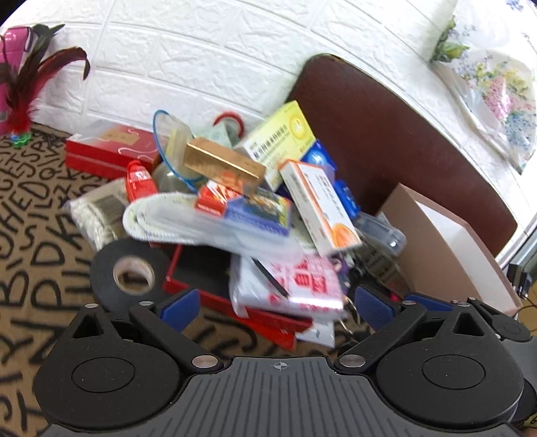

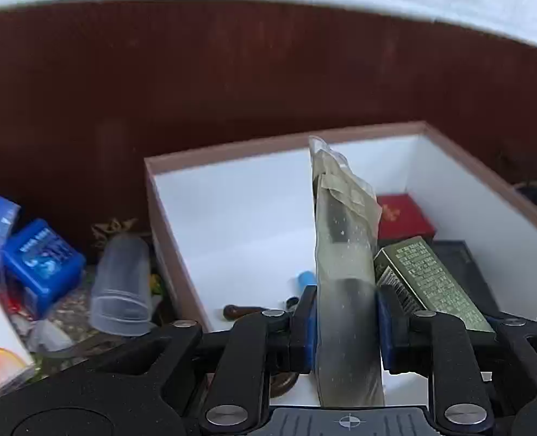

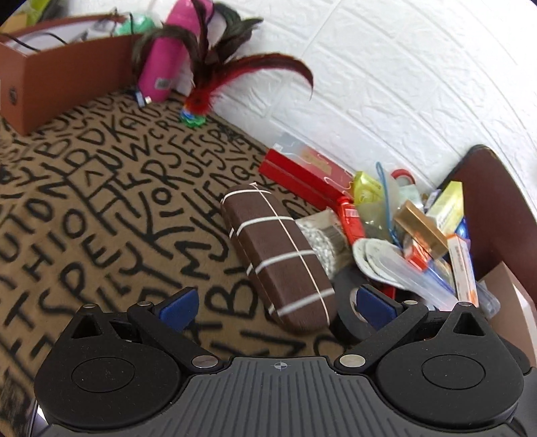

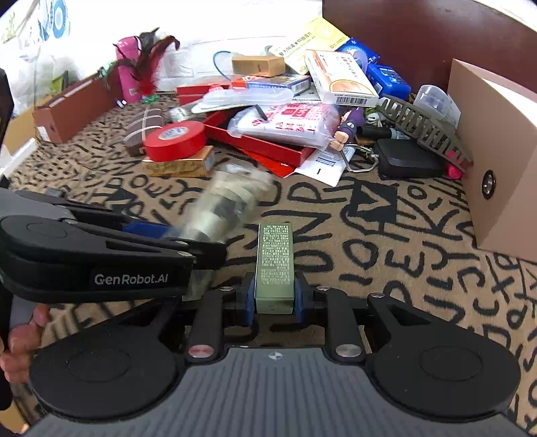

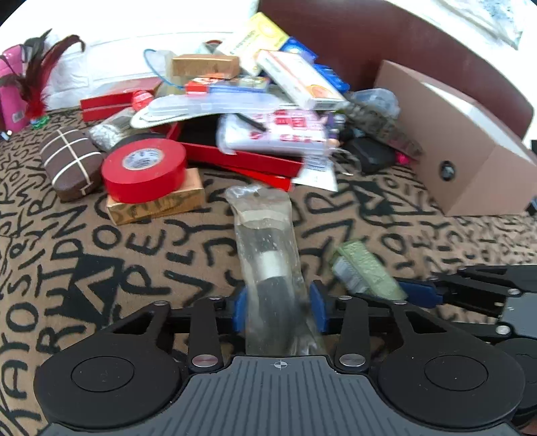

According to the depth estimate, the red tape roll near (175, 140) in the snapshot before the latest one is 25.0 centimetres from the camera.
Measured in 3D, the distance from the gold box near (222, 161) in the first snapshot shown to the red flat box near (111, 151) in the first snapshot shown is 16.2 centimetres.
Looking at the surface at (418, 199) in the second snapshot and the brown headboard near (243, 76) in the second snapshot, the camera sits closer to the brown headboard near (243, 76) in the second snapshot.
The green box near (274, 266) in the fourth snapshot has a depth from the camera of 13.6 centimetres.
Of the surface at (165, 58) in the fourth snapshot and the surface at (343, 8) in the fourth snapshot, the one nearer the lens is the surface at (343, 8) in the fourth snapshot.
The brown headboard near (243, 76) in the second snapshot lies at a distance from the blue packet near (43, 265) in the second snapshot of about 23.2 centimetres.
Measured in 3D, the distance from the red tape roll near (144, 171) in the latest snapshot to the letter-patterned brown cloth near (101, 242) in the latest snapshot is 6.9 centimetres.
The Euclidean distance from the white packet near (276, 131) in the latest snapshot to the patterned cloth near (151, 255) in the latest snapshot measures 15.3 centimetres.
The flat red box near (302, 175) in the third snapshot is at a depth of 33.8 centimetres.
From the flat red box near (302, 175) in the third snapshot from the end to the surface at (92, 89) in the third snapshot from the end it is 33.3 centimetres.
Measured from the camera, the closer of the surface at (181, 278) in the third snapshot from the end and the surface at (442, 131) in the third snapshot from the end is the surface at (181, 278) in the third snapshot from the end.
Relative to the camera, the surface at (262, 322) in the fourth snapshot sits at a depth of 15.1 centimetres.
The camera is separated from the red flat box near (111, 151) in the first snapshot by 25.3 centimetres.
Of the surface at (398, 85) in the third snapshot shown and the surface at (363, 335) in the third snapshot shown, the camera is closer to the surface at (363, 335) in the third snapshot shown.
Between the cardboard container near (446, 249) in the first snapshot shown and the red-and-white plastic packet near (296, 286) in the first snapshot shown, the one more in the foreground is the red-and-white plastic packet.
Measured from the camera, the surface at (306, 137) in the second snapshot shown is 37.4 centimetres away.
